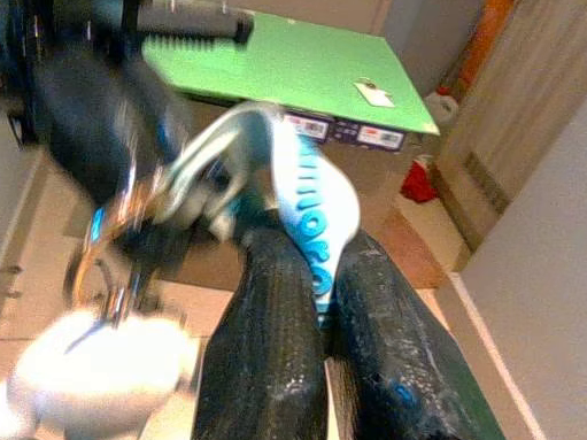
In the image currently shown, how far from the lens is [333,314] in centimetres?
7.3

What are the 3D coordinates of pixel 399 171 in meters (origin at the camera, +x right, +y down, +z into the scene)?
(0.201, -0.093, 0.900)

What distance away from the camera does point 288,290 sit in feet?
0.22

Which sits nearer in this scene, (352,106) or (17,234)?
(352,106)

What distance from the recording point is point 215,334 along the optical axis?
0.226ft

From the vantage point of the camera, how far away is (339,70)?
35.76 inches

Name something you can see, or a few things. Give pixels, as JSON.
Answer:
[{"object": "white charm", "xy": [95, 373]}]

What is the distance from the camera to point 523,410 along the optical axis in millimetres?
990

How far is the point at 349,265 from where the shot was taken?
0.07m

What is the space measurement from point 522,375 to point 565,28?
2.572ft

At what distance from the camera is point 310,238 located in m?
0.08

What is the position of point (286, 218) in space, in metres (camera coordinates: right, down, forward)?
(-0.001, 0.000, 0.080)

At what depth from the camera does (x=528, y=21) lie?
46.46 inches

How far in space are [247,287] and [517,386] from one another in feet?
3.64

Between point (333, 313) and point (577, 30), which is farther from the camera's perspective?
point (577, 30)

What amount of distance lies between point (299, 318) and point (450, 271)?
51.64 inches

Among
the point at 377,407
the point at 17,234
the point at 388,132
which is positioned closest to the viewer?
the point at 377,407
